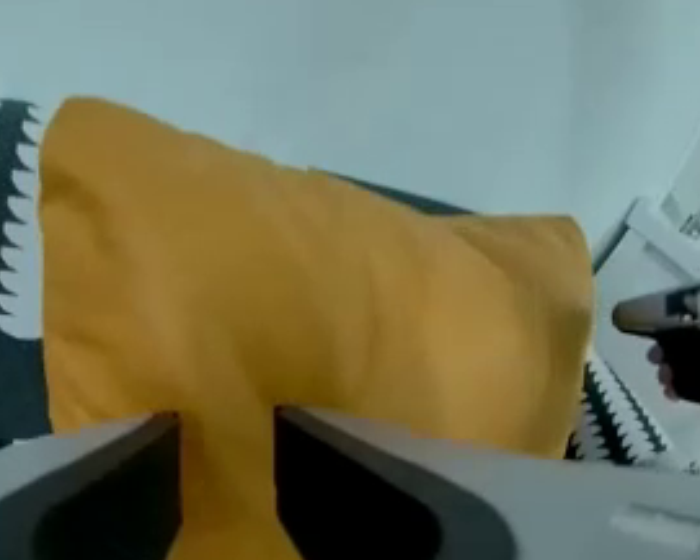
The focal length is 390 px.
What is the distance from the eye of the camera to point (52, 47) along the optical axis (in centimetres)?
18.6

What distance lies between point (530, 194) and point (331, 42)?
0.425m

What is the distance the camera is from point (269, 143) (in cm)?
33.3

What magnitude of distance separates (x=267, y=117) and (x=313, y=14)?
95mm

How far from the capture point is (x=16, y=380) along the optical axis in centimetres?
22.6

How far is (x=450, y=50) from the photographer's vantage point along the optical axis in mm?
366

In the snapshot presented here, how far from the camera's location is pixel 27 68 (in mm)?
183

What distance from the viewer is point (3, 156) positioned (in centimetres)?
16.5

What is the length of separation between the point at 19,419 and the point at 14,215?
194mm

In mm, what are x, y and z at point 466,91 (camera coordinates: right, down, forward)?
(135, -198, 411)

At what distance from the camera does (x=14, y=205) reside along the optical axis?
0.176 m

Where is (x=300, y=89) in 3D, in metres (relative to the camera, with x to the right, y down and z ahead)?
(-0.035, -0.164, 0.314)

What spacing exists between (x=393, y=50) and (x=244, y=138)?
0.532 ft

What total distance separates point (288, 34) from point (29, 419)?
0.397 m

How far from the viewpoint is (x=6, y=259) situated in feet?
0.603

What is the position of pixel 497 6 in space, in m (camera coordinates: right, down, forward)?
(0.169, -0.268, 0.358)

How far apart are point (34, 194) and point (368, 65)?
0.977 ft

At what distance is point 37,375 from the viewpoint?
233 millimetres
